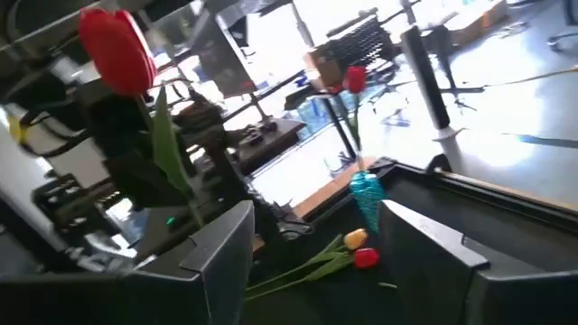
Q1. Give the horizontal offset in the image from the fingertips to the red tulip @ (354, 82). [mm] Format: JSON Use signs: + is right.
A1. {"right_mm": 89}

Q2. how far ahead of the gripper tips is the red tulip @ (354, 82) along its axis
[mm] Format: JSON
A2. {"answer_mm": 411}

